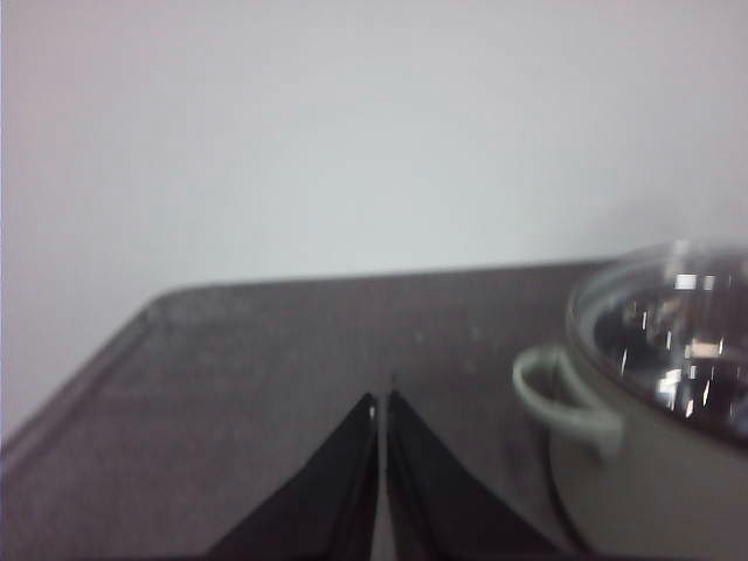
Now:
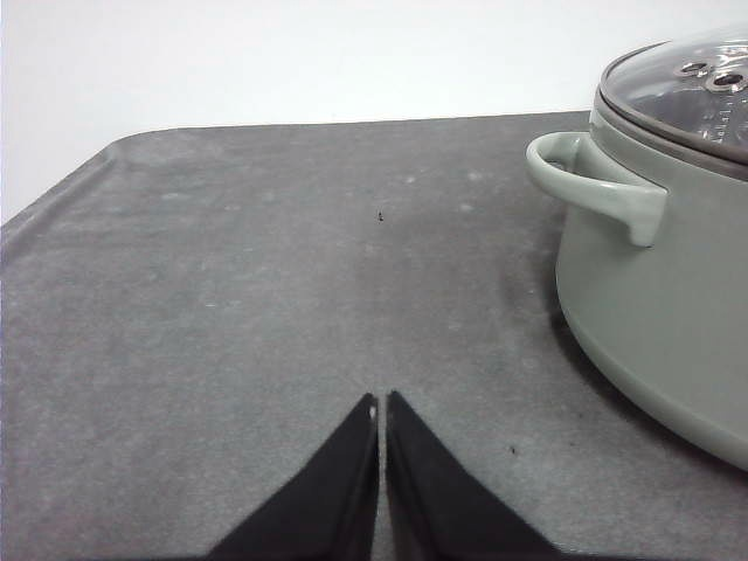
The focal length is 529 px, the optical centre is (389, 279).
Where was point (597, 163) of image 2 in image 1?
[569, 386]
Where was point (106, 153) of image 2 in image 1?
[147, 314]
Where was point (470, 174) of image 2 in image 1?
[473, 332]
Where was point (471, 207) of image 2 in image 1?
[474, 368]
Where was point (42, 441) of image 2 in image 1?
out of view
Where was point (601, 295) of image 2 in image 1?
[584, 491]
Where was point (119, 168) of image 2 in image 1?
[159, 330]
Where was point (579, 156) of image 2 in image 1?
[556, 370]
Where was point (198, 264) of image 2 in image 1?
[232, 433]
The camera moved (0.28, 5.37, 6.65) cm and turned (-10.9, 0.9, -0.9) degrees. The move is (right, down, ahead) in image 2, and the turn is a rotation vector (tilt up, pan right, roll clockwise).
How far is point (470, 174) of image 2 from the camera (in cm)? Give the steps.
Match in image 1: (473, 332)
Lens distortion: small
Corrected for the turn = (473, 332) rotated by (10.9, -0.9, 0.9) degrees = (464, 232)
Parallax in y = 232 - 174 = 58 px
Pixels from centre = 232 - 279 = -47 px
Depth = (focal length · move down - pixels from centre · move ahead) / parallax = (529 · 5.37 - (-47) · 6.65) / 58 = (2840.73 - (-312.55)) / 58 = 3153.28 / 58 = 54.4 cm
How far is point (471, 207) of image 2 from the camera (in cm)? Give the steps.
Match in image 1: (474, 368)
Lens distortion: small
Corrected for the turn = (474, 368) rotated by (10.9, -0.9, 0.9) degrees = (464, 268)
Parallax in y = 268 - 207 = 61 px
Pixels from centre = 268 - 279 = -11 px
Depth = (focal length · move down - pixels from centre · move ahead) / parallax = (529 · 5.37 - (-11) · 6.65) / 61 = (2840.73 - (-73.15)) / 61 = 2913.88 / 61 = 47.8 cm
